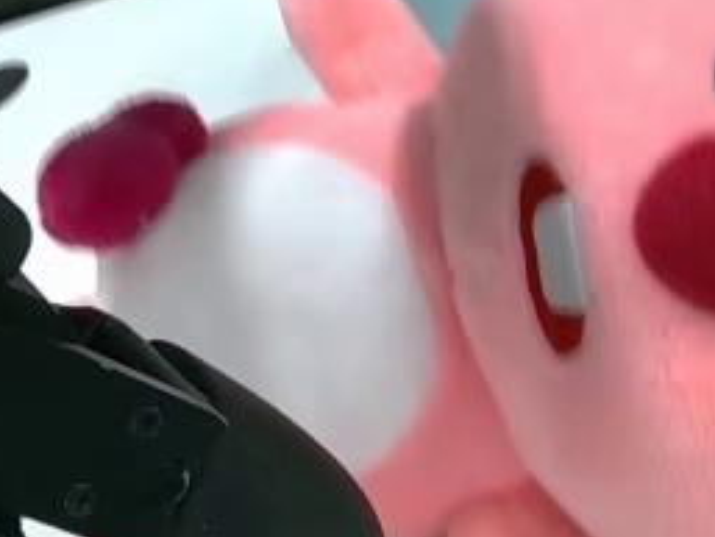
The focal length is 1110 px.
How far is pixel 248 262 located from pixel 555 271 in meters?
0.051

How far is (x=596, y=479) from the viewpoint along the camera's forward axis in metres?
0.162

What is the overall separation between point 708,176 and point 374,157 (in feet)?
0.183

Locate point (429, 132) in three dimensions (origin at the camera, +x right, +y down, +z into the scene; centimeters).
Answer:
(1.1, -2.2, 18.2)

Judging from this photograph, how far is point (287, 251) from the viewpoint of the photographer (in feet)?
0.590

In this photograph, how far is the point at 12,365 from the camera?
3.84 inches

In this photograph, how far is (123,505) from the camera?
10.6 centimetres

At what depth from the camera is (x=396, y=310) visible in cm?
17.9

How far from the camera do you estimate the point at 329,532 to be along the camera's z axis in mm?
120

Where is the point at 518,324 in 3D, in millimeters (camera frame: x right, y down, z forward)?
(23, 8, 166)

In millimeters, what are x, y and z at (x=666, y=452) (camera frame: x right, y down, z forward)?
(39, 23, 152)

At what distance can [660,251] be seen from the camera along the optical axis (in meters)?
0.148

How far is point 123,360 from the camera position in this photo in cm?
10.9

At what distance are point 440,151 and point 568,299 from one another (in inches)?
1.39

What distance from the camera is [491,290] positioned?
16.9cm
